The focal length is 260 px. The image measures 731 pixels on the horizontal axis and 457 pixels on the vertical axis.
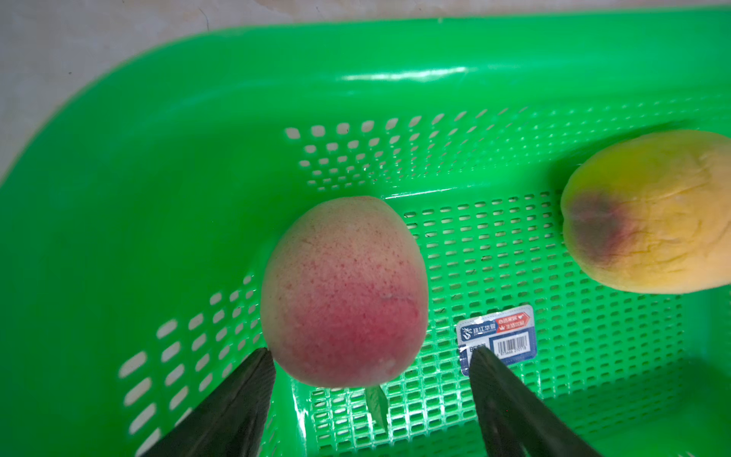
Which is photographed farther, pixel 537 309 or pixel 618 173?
pixel 537 309

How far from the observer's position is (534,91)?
7.3 centimetres

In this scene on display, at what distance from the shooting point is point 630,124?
0.360 ft

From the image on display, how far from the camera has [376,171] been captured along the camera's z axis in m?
0.105

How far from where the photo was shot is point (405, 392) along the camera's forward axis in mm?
159

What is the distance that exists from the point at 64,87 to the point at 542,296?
293mm

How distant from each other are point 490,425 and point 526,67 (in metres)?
0.101

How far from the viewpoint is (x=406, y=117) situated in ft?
0.234

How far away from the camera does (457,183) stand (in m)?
0.149

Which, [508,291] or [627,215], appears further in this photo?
[508,291]

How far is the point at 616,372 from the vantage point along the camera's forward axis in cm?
18.1

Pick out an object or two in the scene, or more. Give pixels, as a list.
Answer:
- pink peach (343, 292)

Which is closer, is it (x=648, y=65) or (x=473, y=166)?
(x=648, y=65)

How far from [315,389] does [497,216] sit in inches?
5.88

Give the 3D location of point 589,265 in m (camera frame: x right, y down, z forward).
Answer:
(0.128, 0.024, 0.147)

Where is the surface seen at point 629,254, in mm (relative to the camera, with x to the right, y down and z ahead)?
(130, 16, 126)

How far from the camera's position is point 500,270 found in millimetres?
164

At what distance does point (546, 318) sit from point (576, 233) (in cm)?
5.8
